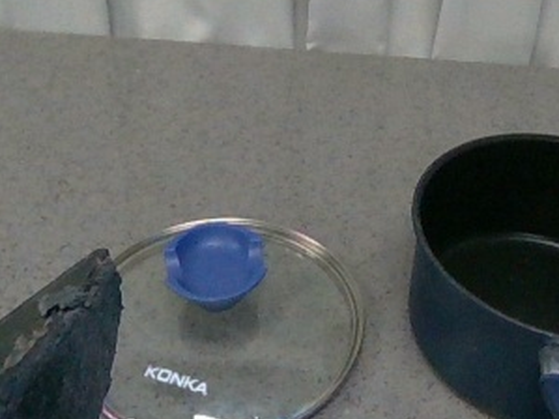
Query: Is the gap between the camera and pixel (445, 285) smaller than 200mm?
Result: no
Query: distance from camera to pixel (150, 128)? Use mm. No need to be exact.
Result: 621mm
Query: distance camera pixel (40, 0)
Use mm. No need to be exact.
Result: 734mm
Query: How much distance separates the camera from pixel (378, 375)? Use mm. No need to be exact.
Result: 427mm
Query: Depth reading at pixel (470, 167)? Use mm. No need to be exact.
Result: 458mm
